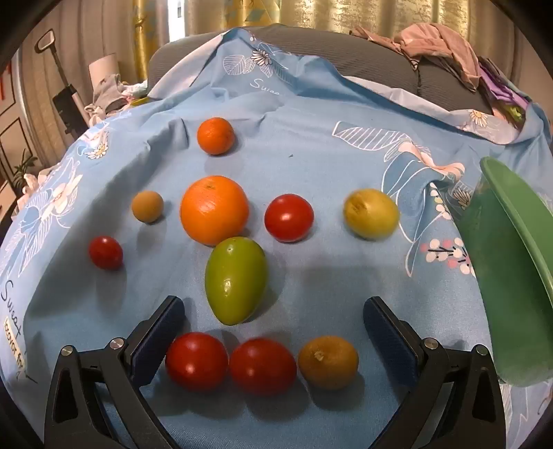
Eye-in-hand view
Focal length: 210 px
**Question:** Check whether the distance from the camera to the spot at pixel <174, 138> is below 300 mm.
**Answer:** yes

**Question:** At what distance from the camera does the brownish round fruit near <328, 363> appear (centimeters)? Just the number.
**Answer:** 7.4

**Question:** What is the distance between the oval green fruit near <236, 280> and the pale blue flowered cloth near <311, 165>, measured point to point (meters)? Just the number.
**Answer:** 0.155

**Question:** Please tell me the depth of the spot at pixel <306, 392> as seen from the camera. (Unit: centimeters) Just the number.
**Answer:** 8.1

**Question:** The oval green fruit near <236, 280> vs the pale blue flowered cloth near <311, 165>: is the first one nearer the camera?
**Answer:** yes

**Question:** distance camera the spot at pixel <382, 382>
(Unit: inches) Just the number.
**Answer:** 3.1

